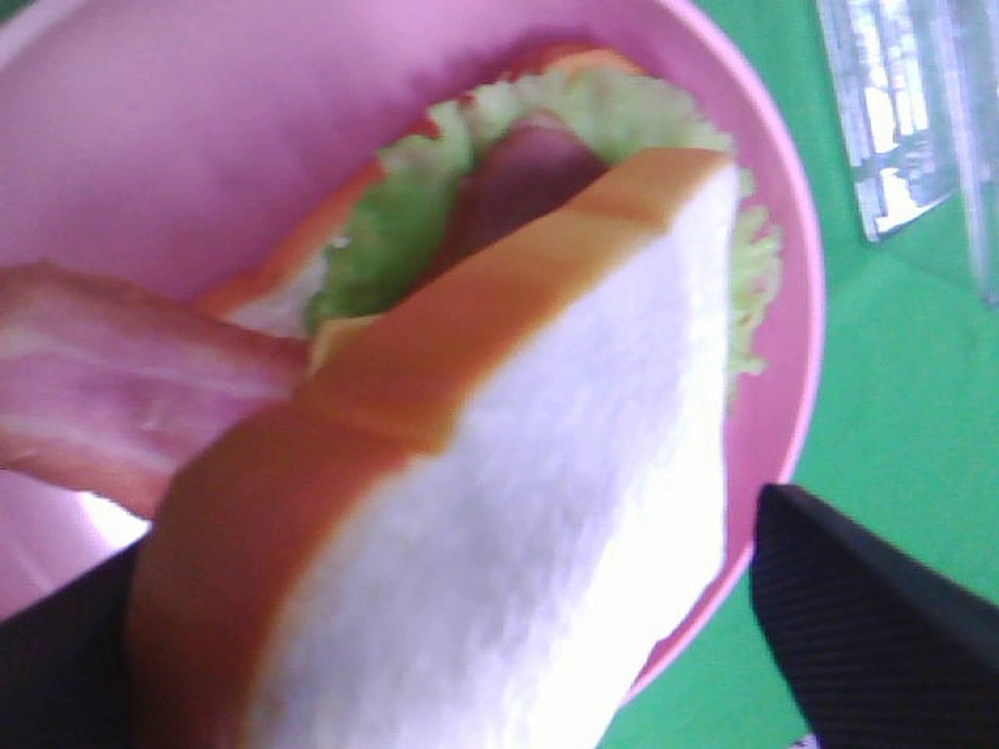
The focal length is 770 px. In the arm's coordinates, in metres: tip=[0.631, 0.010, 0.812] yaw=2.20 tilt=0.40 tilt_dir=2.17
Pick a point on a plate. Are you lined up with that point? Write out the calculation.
Plate: pixel (175, 131)
Where the gripper would land: (375, 370)
Offset right in the picture ~ -0.037 m
Offset up in the picture ~ 0.055 m
Picture right, in the arm's axes = (cos(yaw), sin(yaw)) = (cos(2.20), sin(2.20)) = (-0.589, 0.808)
Picture up, in the arm's axes = (-sin(yaw), cos(yaw)) = (-0.808, -0.589)
Move = offset right * picture right + offset up * picture up = -0.037 * (-0.589, 0.808) + 0.055 * (-0.808, -0.589) = (-0.023, -0.062) m
Target = tip + move = (0.631, 0.010) + (-0.023, -0.062) = (0.608, -0.052) m
Length of the move = sqrt((-0.023)**2 + (-0.062)**2) = 0.066 m
Lined up (within 0.02 m)? 0.066 >= 0.02, so no
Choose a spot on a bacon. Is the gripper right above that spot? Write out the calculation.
Bacon: pixel (119, 381)
Where the gripper would land: (375, 370)
Offset right in the picture ~ -0.052 m
Offset up in the picture ~ 0.013 m
Picture right, in the arm's axes = (cos(yaw), sin(yaw)) = (cos(2.20), sin(2.20)) = (-0.589, 0.808)
Picture up, in the arm's axes = (-sin(yaw), cos(yaw)) = (-0.808, -0.589)
Move = offset right * picture right + offset up * picture up = -0.052 * (-0.589, 0.808) + 0.013 * (-0.808, -0.589) = (0.020, -0.050) m
Target = tip + move = (0.631, 0.010) + (0.020, -0.050) = (0.651, -0.040) m
Length of the move = sqrt(0.020**2 + (-0.050)**2) = 0.054 m
Lined up (within 0.02 m)? 0.054 >= 0.02, so no
